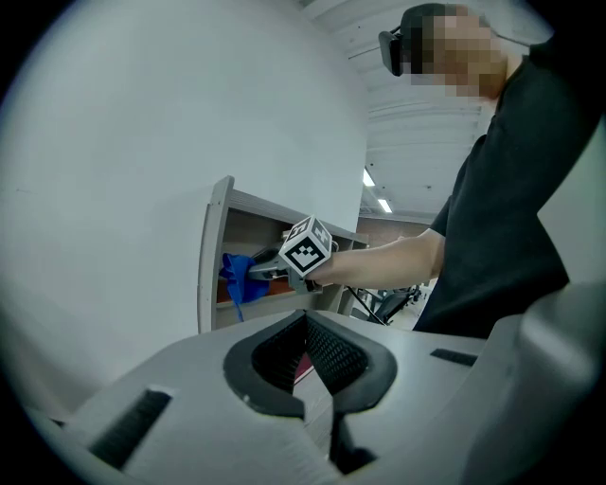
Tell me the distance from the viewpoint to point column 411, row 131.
The camera is 140.4 cm from point column 411, row 131.
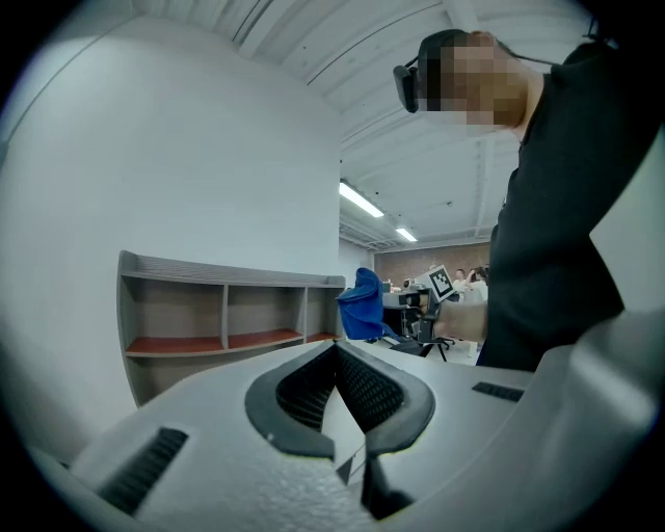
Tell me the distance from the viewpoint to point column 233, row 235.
The camera is 56.7 cm from point column 233, row 235.
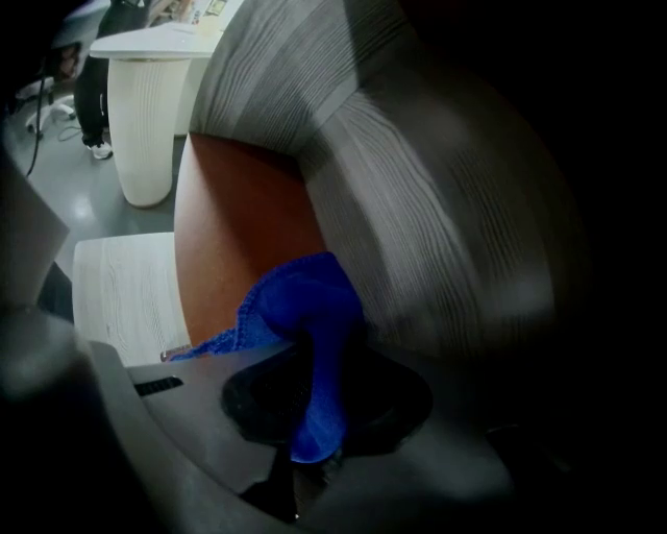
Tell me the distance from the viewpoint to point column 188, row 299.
The camera is 7.4 cm from point column 188, row 299.
